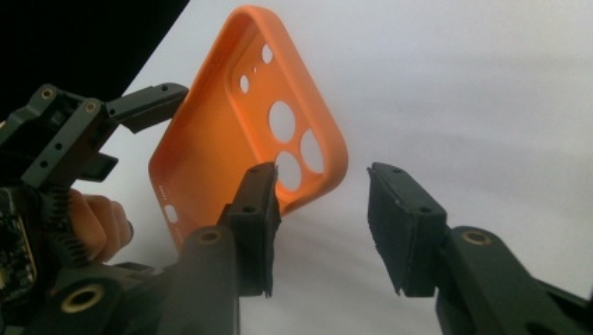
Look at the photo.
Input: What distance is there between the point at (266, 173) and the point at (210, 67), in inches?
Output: 3.1
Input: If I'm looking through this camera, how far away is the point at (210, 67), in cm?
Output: 14.6
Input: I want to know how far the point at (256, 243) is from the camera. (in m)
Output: 0.073
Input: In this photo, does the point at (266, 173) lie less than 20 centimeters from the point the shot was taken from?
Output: Yes.
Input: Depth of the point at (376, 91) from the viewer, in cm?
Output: 25.1
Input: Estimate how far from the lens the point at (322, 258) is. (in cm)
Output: 21.4
